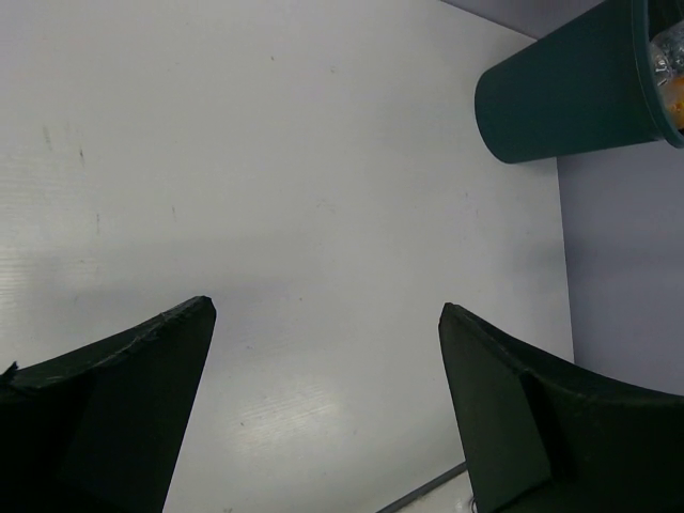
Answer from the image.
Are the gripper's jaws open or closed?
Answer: The gripper's jaws are open, with a clear gap between them.
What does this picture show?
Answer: It shows a pale, lightly marked surface seen between two dark gripper jaws, with a dark green container holding something clear and orange in the top right corner.
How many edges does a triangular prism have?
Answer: Nine edges
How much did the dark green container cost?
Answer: I can't tell what the container cost from a photo.
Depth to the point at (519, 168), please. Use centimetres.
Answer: about 73.2 cm
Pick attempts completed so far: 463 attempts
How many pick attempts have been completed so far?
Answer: 463 pick attempts have been completed so far.
